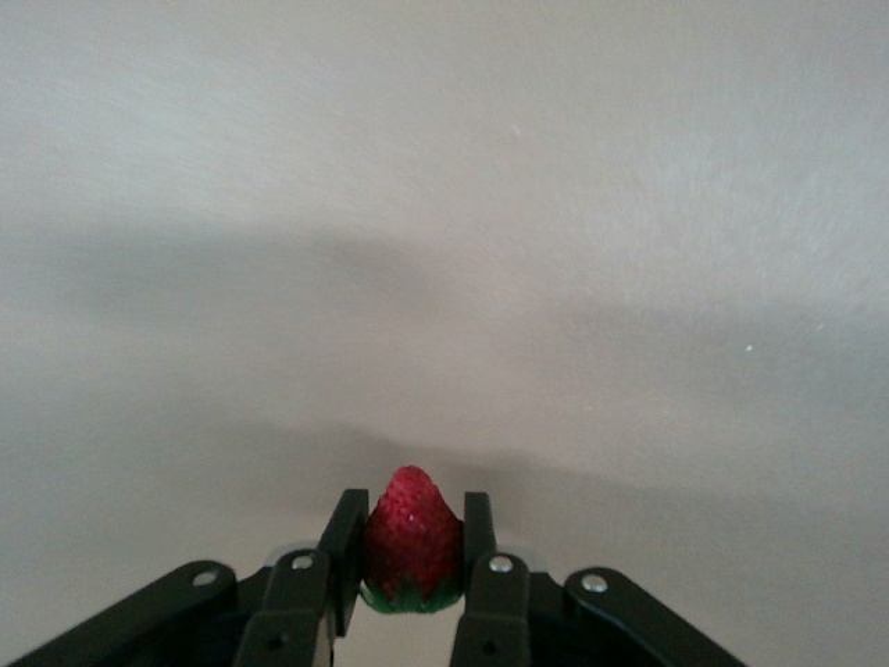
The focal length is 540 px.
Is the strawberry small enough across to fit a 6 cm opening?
Yes.
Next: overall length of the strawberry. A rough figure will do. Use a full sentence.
The maximum extent of the strawberry is roughly 4 cm.
